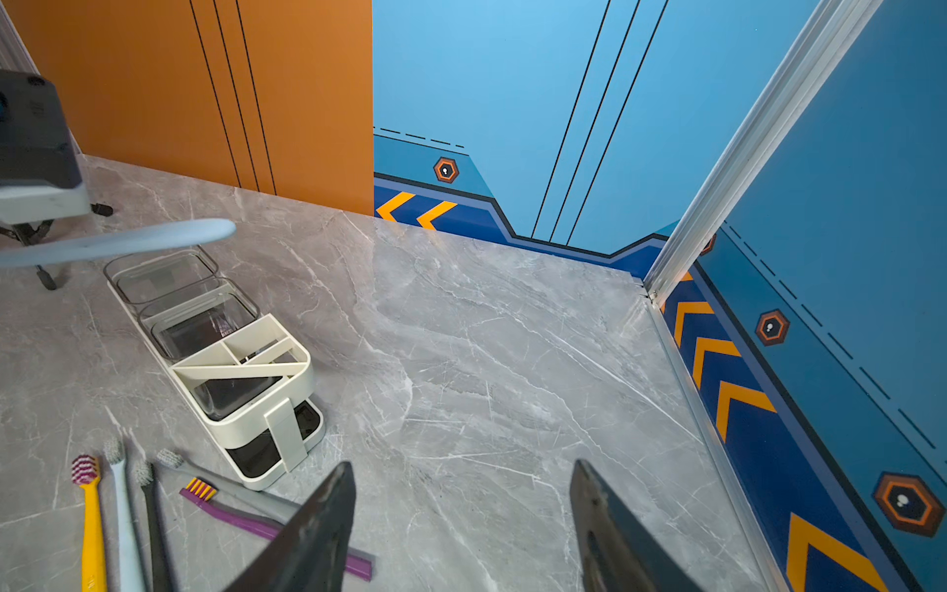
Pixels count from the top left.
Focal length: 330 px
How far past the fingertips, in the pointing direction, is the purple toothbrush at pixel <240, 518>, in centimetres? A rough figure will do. ~11 centimetres
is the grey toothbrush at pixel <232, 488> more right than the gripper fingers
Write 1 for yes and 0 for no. 0
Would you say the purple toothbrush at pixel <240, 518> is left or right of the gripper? left
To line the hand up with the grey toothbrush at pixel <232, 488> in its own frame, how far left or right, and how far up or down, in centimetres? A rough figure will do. 21 centimetres left, 19 centimetres down
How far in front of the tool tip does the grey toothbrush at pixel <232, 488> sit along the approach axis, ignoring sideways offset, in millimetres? ~128 millimetres
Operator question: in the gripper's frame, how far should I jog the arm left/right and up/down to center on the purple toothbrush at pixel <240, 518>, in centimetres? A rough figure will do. 19 centimetres left, 20 centimetres down
